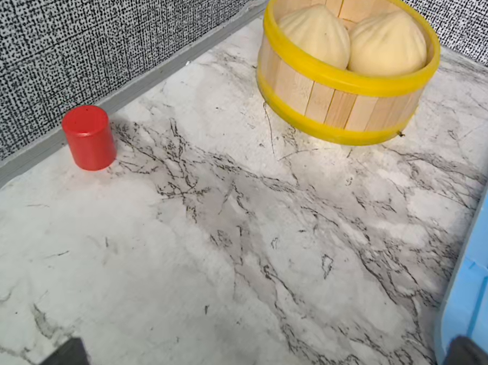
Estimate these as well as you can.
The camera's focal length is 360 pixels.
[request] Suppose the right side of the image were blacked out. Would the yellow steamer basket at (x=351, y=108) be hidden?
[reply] Yes
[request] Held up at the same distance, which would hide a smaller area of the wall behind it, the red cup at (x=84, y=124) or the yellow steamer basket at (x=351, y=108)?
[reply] The red cup
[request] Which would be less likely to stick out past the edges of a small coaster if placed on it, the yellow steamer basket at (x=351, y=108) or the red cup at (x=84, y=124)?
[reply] The red cup
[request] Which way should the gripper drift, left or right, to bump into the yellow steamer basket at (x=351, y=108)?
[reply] Right
